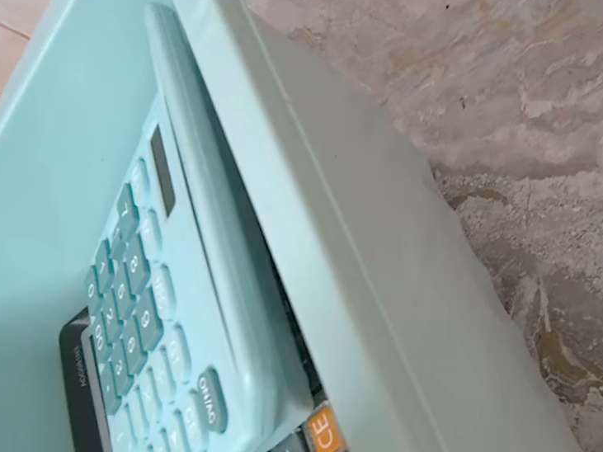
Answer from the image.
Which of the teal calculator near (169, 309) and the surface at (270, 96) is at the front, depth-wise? surface at (270, 96)
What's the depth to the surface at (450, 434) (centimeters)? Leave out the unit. 10.7
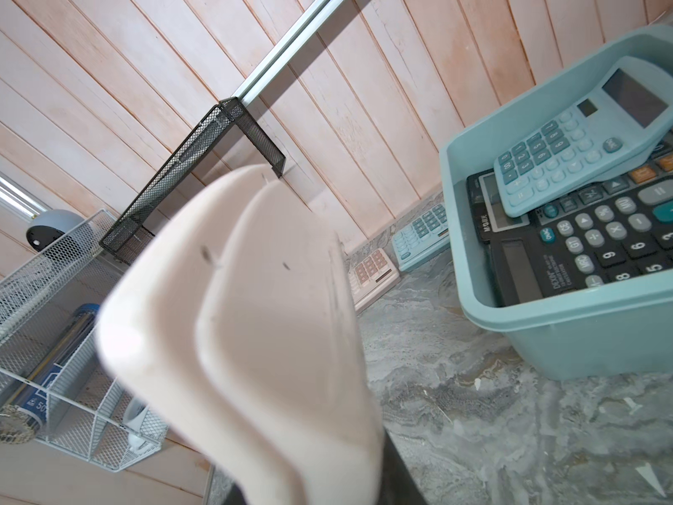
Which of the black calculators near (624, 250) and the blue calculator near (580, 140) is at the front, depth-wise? black calculators
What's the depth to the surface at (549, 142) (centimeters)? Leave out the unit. 32.0
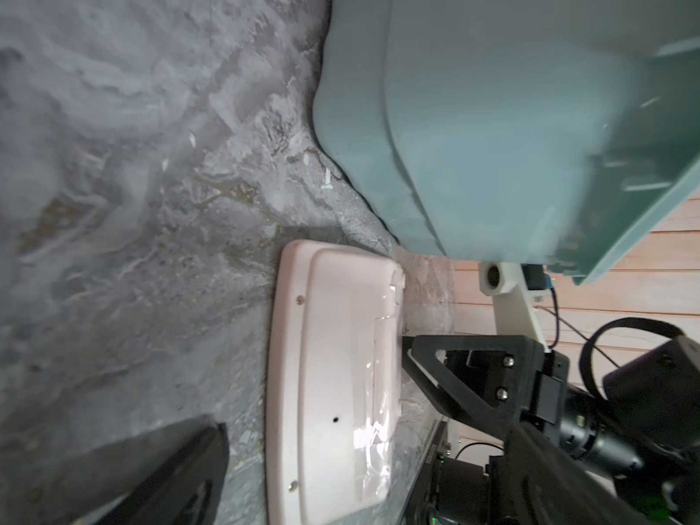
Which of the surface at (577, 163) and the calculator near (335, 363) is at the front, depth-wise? surface at (577, 163)
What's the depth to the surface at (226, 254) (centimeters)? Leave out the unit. 10.1
